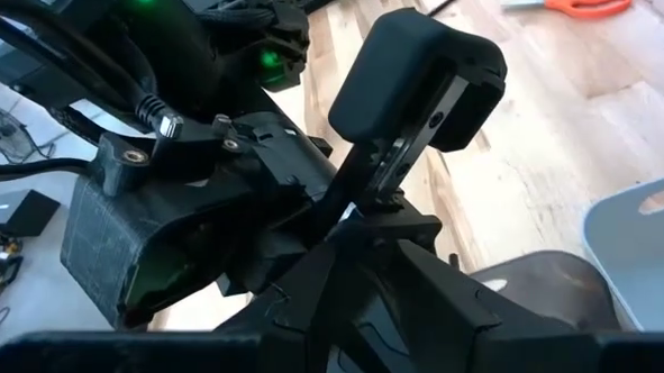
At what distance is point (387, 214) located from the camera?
0.13 m

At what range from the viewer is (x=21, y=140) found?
334.1 cm

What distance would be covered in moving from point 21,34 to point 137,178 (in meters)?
0.06

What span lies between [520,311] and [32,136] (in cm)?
474.8

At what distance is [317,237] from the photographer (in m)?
0.13

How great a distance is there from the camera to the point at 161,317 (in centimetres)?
40.5

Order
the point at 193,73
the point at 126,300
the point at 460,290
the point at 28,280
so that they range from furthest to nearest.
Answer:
the point at 28,280 > the point at 193,73 > the point at 126,300 > the point at 460,290

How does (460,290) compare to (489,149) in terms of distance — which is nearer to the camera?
(460,290)

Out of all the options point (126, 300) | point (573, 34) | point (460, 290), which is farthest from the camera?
point (573, 34)

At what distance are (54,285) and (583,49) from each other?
9.089 ft

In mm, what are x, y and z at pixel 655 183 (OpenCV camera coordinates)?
(173, -1, 193)

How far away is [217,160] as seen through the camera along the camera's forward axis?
12.1 cm

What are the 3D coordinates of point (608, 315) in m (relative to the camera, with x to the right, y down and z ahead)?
(0.153, 0.071, 0.198)

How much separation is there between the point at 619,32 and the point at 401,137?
36.6cm

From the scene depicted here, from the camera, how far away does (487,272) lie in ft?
0.68

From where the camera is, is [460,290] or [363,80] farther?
[363,80]

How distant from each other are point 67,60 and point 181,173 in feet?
0.18

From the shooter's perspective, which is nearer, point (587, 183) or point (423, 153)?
point (587, 183)

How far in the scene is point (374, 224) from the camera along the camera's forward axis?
0.12 meters

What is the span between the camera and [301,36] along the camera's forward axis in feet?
0.73

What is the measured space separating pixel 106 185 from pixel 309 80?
47.0cm

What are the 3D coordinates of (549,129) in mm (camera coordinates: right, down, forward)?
(193, -50, 322)

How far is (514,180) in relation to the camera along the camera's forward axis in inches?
12.23
